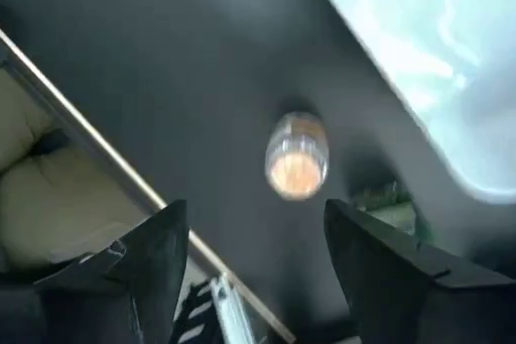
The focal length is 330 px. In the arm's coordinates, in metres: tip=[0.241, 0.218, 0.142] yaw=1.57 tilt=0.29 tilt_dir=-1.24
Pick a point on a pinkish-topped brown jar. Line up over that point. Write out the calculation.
Pinkish-topped brown jar: at (296, 166)
Going straight down, the gripper lands at: (303, 98)
Gap right in the picture ≈ 0.004 m
Gap up in the picture ≈ -0.023 m
Picture right, in the arm's axes = (cos(yaw), sin(yaw)) = (cos(1.57), sin(1.57)) = (0.001, 1.000)
Picture up, in the arm's axes = (-sin(yaw), cos(yaw)) = (-1.000, 0.001)
Move = gap right × picture right + gap up × picture up = 0.004 × (0.001, 1.000) + (-0.023) × (-1.000, 0.001) = (0.023, 0.004) m
Goal = tip + move = (0.241, 0.218) + (0.023, 0.004) = (0.264, 0.222) m
Distance to move = √(0.023² + 0.004²) = 0.023 m
Lined up already (within 0.02 m)? 0.023 ≥ 0.02, so no
